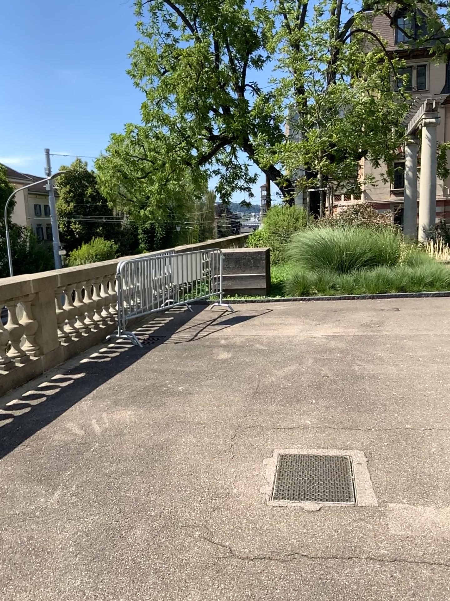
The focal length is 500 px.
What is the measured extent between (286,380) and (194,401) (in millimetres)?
945

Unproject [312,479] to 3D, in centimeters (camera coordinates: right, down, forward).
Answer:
(51, 107, 288)

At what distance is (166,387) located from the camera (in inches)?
190

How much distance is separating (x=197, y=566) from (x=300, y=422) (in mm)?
1654

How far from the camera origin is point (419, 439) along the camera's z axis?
3.27 m

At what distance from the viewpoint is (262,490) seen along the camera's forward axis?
280cm

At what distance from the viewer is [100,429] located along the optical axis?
387 centimetres

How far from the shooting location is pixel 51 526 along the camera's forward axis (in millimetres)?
2625

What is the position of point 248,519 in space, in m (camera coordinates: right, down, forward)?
(0.12, 1.15, 2.55)

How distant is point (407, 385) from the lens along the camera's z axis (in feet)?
14.2

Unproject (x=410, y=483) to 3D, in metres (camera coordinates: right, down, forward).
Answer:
(1.03, 1.04, 2.75)

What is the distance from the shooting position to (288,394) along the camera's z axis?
4355 millimetres

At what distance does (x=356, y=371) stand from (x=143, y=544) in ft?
9.86

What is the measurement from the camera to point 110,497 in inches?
113

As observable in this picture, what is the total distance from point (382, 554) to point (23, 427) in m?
2.91

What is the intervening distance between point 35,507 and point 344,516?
5.61 feet

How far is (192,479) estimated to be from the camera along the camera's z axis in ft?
9.84
